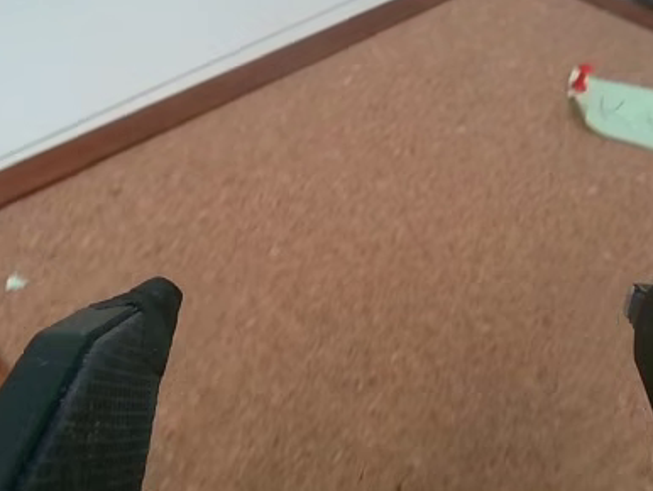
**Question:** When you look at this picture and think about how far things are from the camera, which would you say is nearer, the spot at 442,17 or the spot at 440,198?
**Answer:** spot at 440,198

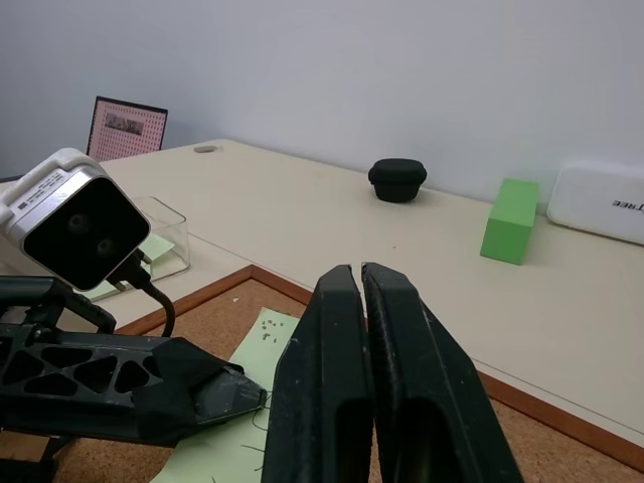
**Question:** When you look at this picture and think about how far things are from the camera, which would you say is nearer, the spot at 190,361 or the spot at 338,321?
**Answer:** spot at 338,321

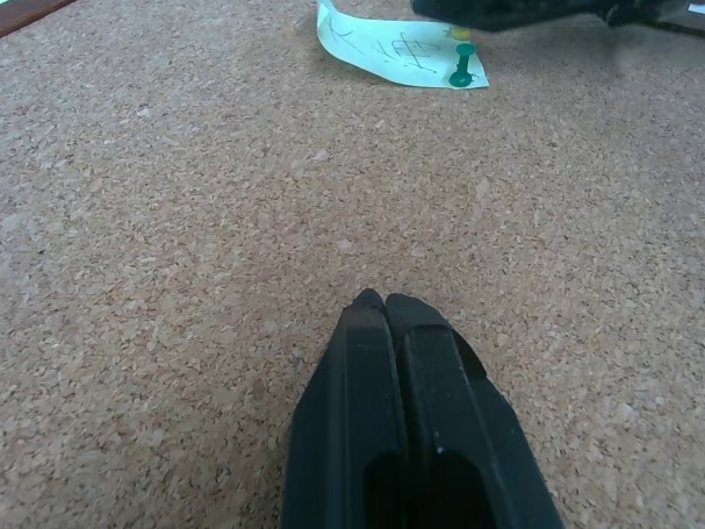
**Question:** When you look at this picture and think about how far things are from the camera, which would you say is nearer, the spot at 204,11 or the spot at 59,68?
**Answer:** spot at 59,68

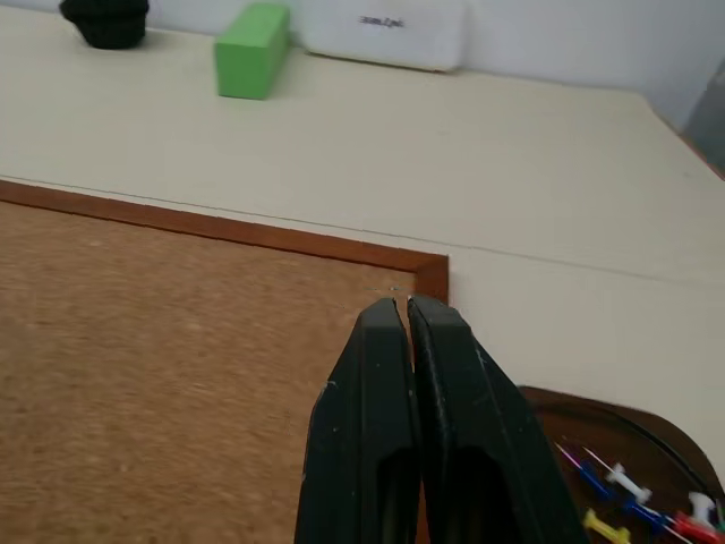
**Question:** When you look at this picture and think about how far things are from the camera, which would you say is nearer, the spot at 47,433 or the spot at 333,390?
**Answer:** spot at 333,390

